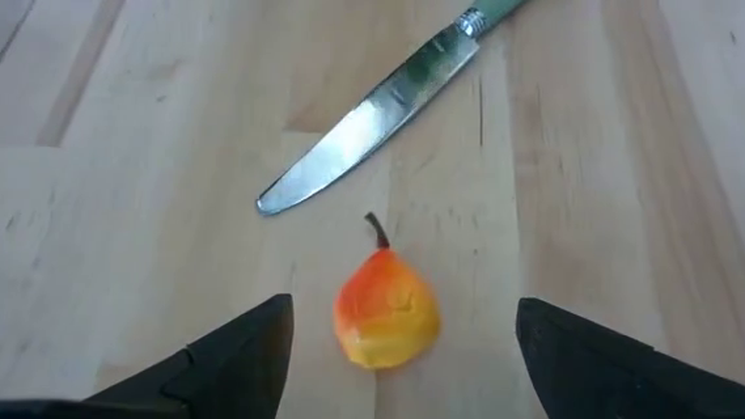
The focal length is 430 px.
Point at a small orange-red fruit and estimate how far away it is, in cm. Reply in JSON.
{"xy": [385, 310], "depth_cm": 11.2}
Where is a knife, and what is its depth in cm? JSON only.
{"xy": [371, 121], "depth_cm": 16.6}
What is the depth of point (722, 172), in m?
0.157
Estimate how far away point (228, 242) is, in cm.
14.9
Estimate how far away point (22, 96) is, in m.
0.178
